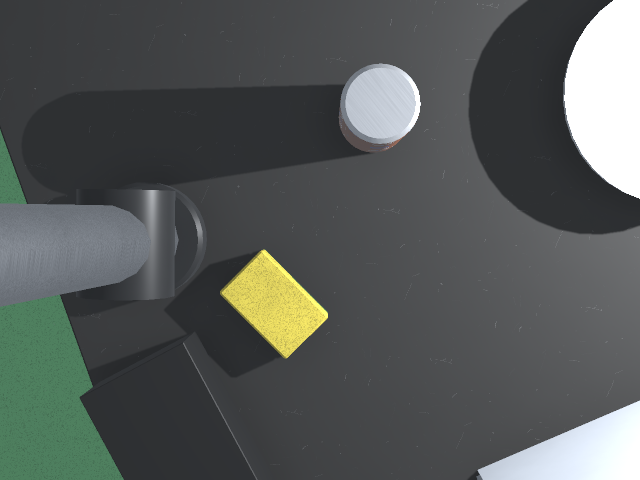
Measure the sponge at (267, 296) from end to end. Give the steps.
True size ≈ 8.8 cm
Edges: (241, 270), (307, 337)
Apparent size = √((307 − 241)² + (337 − 270)²) = 94 px
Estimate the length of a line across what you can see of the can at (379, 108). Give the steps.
True size ≈ 6.5 cm
Edges: (340, 108), (419, 108)
Apparent size = 419 − 340 = 79 px
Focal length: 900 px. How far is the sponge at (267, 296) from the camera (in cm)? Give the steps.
Distance = focal length × true size / apparent size = 900 × 8.8 / 94 = 84.3 cm
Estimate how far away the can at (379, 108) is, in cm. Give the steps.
Distance = focal length × true size / apparent size = 900 × 6.5 / 79 = 74.1 cm
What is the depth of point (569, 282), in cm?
86.7
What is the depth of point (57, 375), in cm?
157.2
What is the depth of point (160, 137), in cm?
86.6
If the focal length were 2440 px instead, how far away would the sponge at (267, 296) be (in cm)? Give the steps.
Distance = focal length × true size / apparent size = 2440 × 8.8 / 94 = 228.4 cm
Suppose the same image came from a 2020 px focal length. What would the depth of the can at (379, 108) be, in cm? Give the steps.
Distance = focal length × true size / apparent size = 2020 × 6.5 / 79 = 166.2 cm
